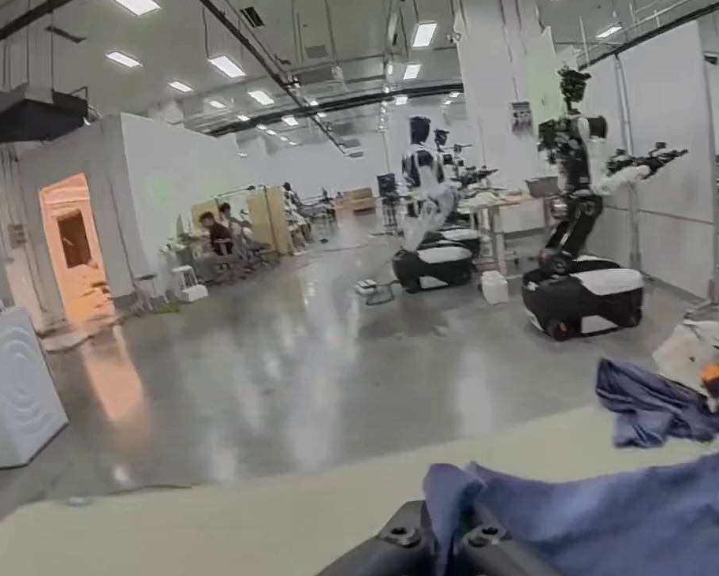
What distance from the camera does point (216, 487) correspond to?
886mm

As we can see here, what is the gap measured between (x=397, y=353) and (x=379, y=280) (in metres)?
1.847

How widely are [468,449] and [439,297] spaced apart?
3009 mm

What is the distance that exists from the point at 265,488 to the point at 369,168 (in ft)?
23.570

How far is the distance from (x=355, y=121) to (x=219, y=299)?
389.9 cm

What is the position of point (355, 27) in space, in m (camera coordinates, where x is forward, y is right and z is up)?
(7.365, -0.237, 4.738)

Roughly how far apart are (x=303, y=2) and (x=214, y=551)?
837.0 cm

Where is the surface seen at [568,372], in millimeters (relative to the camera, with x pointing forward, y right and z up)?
(1986, 1006, -412)

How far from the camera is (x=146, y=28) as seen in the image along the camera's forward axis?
5.820 metres

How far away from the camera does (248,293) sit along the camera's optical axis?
565.4cm

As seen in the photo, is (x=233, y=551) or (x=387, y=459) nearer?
(x=233, y=551)

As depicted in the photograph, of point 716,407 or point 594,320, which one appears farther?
point 594,320

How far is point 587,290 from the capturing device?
7.276 ft

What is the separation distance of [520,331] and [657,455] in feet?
6.674

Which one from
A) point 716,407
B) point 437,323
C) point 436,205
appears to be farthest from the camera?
point 436,205

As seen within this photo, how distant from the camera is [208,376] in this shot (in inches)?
119.73

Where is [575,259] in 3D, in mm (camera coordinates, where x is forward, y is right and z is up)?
(2455, 1281, 185)

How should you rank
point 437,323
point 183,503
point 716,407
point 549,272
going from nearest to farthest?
point 716,407, point 183,503, point 549,272, point 437,323

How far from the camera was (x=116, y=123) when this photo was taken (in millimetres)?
5845

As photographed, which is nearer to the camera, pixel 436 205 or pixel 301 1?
pixel 436 205

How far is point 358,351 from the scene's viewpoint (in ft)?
9.676

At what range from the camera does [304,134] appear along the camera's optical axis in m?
7.484

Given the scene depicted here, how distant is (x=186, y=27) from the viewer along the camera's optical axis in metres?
6.041
